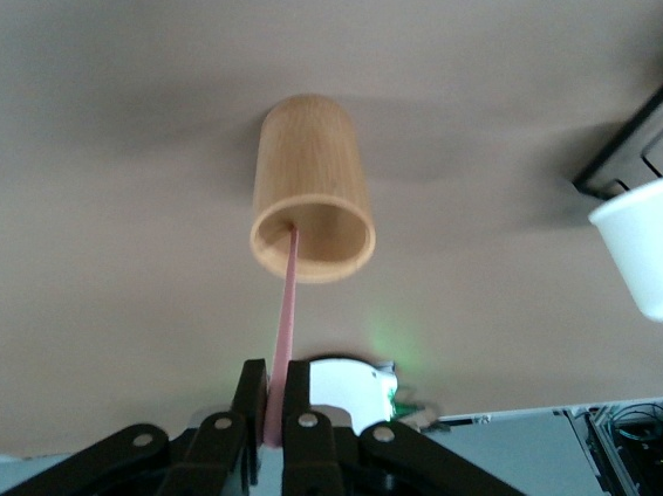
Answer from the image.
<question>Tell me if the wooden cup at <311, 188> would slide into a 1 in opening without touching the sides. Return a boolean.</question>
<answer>False</answer>
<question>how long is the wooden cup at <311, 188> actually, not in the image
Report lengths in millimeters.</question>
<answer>149 mm</answer>
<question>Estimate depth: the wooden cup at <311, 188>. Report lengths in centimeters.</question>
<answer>28.2 cm</answer>
